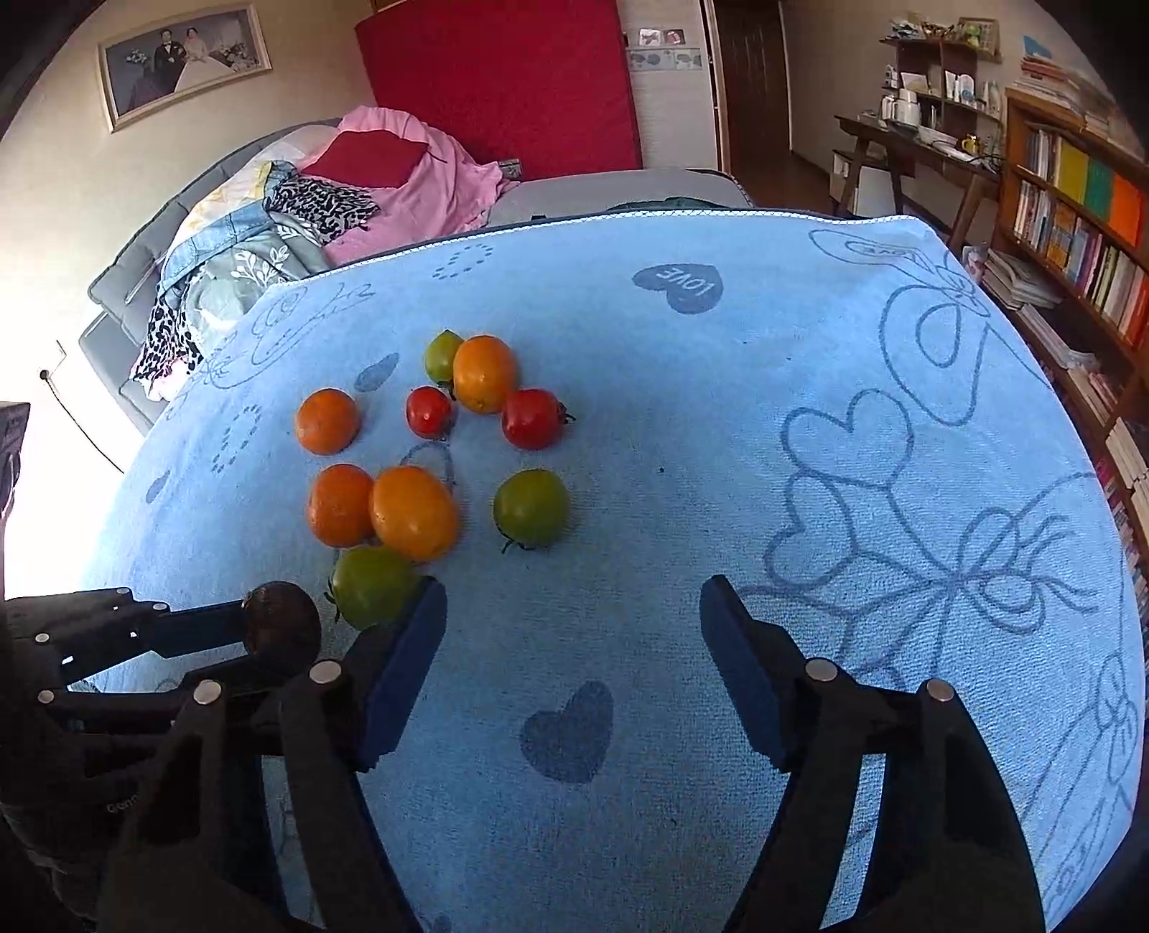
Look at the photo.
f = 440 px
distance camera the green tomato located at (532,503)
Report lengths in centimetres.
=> Close to 16.6 centimetres.
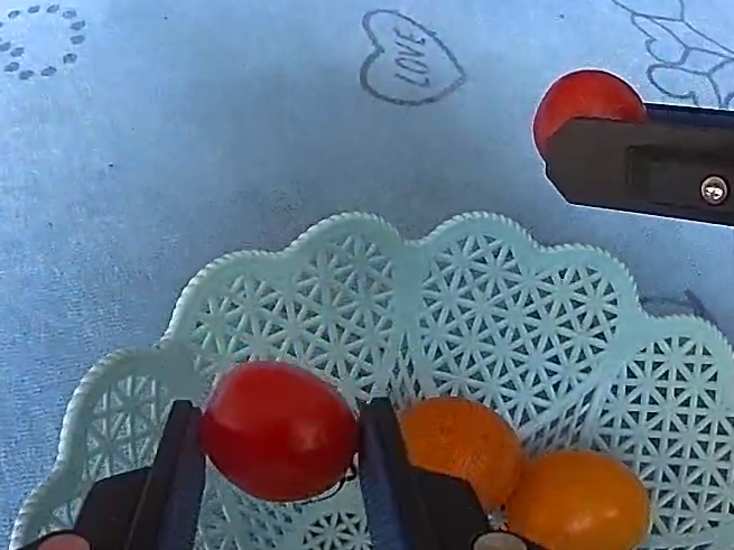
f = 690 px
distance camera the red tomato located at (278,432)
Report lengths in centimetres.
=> Close to 11.1 centimetres.
